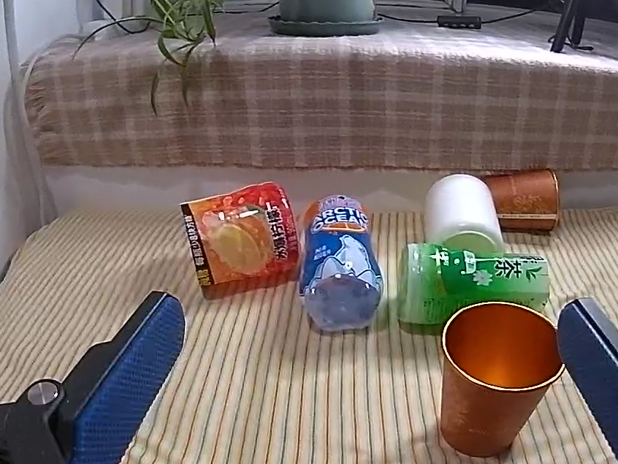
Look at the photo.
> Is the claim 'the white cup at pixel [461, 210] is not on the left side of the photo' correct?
yes
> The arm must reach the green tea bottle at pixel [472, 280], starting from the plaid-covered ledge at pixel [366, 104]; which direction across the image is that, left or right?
right
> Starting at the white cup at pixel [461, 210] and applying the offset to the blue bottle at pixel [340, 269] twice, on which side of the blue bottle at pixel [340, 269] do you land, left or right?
left
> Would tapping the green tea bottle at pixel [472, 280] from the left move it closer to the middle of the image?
no
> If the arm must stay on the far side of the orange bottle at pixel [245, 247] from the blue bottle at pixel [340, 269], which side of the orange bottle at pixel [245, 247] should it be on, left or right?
left
